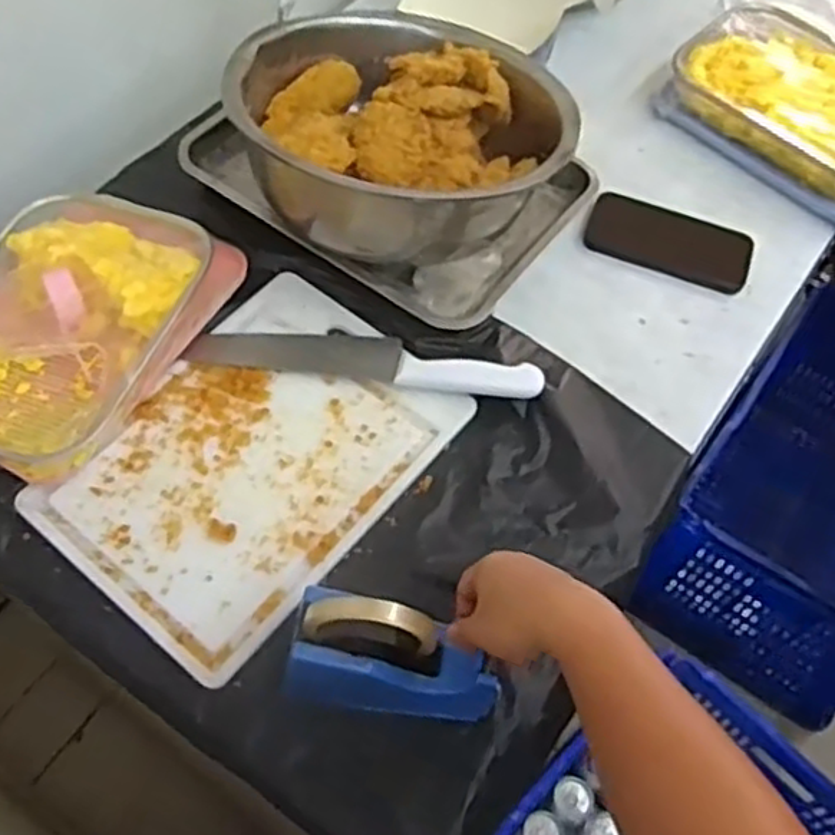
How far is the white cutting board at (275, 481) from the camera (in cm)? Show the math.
Endpoints: (368, 325), (111, 602)
Physical span ≈ 33.9 cm
Span in the image = sqrt((368 - 111)^2 + (602 - 325)^2) = 378 px
Focal length ≈ 860 px
Depth = focal length * physical span / span in the image = 860 * 33.9 / 378 = 77.1 cm
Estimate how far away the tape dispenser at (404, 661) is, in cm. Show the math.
Endpoints: (291, 646), (500, 688)
Physical span ≈ 16.0 cm
Span in the image = sqrt((500 - 291)^2 + (688 - 646)^2) = 213 px
Depth = focal length * physical span / span in the image = 860 * 16.0 / 213 = 64.6 cm
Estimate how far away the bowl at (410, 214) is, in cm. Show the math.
Endpoints: (231, 123), (582, 123)
Physical span ≈ 35.5 cm
Span in the image = 582 - 231 = 351 px
Depth = focal length * physical span / span in the image = 860 * 35.5 / 351 = 87.0 cm
